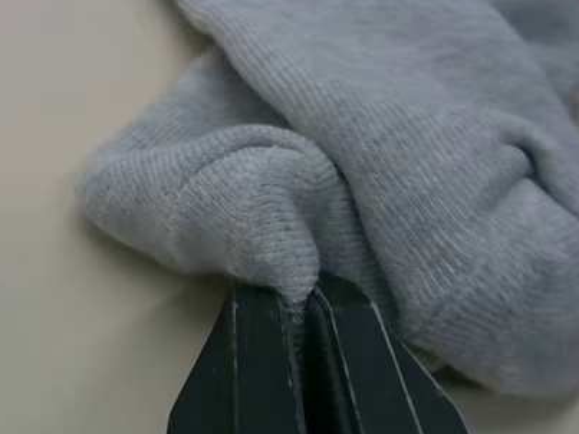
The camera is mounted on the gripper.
camera proximity the spot at 296,76 vs the spot at 306,351 = spot at 306,351
the spot at 469,121 z distance from camera (centimetres) = 10
distance camera to the spot at 420,222 (centimetres) = 9
camera depth of the spot at 140,286 (centimetres) = 10
estimated depth of the spot at 288,315 (centimetres) = 8
